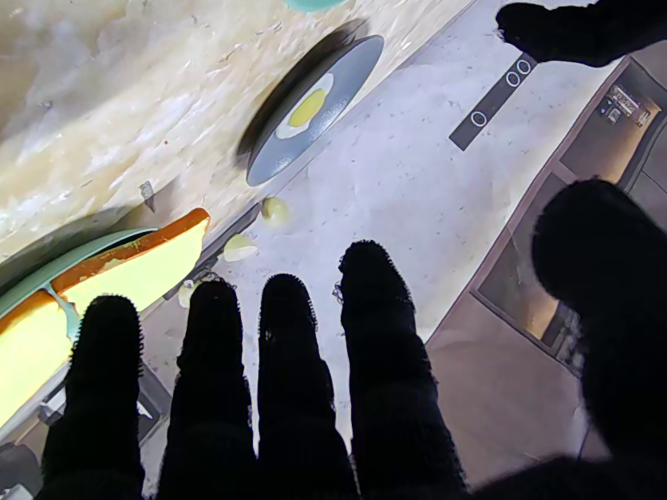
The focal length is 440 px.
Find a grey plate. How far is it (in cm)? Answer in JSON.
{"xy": [348, 73], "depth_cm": 42.3}
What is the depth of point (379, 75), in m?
0.64
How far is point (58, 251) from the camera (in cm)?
25.2
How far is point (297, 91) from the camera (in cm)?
32.8
